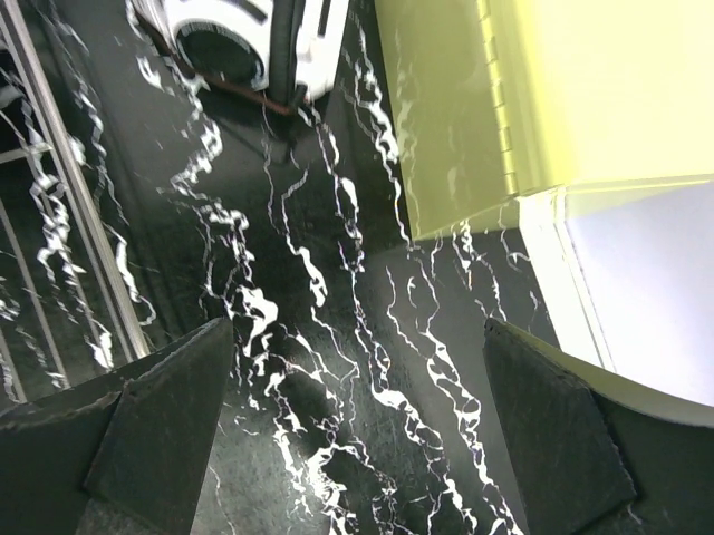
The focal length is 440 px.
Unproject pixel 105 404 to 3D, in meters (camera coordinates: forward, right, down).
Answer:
(0.079, -0.047, 0.024)

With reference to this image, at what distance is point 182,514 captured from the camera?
0.355 ft

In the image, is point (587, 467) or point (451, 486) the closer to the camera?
point (587, 467)

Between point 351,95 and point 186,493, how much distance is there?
0.367m

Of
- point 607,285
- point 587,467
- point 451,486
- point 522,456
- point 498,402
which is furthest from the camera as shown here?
point 607,285

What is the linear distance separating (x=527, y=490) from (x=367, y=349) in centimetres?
28.0

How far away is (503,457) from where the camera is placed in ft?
1.344

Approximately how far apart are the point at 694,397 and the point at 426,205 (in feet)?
0.969

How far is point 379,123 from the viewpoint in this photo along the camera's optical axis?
1.331 feet

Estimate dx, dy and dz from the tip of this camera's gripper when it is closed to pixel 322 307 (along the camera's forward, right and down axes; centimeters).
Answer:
(23.4, -3.2, 1.1)

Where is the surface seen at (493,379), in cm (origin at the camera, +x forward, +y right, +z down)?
(14.0, 4.2, 3.4)

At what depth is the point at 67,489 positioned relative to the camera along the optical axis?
0.217ft

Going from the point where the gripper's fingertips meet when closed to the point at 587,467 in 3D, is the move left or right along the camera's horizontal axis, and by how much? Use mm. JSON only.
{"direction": "right", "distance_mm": 45}

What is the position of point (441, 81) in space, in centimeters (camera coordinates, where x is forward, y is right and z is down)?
(30.3, 5.6, -13.3)

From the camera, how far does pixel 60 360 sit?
1.106ft

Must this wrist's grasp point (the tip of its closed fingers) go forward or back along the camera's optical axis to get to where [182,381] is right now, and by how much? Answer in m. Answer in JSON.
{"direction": "back", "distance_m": 0.041}

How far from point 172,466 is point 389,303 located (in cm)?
30.3

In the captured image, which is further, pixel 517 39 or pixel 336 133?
pixel 336 133

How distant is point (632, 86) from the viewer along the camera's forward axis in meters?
0.223

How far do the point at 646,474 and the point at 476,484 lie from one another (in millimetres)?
382

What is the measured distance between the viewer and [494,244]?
42.2 centimetres

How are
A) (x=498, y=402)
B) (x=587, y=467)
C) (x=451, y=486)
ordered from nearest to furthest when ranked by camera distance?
(x=587, y=467) < (x=498, y=402) < (x=451, y=486)

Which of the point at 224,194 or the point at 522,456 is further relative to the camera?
the point at 224,194

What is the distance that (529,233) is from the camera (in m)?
0.432

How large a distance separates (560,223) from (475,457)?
0.244 meters

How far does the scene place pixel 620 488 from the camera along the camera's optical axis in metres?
0.071

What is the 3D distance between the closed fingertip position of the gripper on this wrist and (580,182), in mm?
140
